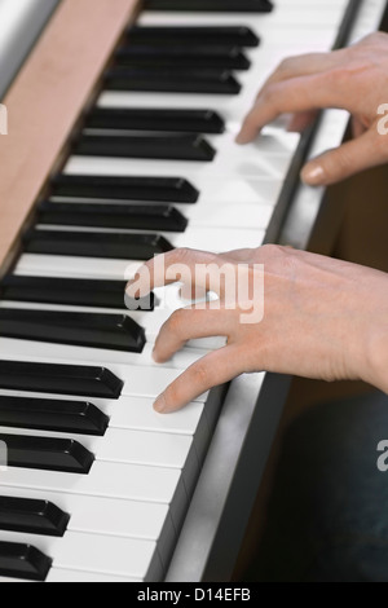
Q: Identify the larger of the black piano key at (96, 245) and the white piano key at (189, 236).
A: white piano key
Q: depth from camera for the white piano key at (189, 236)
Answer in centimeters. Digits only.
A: 106.6
